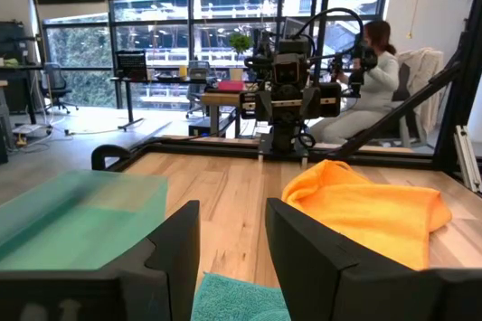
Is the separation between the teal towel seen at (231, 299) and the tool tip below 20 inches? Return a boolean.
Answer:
True
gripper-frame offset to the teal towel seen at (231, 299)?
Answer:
Right 0.7 inches, down 7.5 inches, forward 5.8 inches.
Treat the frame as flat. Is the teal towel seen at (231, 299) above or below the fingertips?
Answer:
Below.
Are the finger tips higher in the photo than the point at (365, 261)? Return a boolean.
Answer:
True.
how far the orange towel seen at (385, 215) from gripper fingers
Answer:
~17.1 inches.
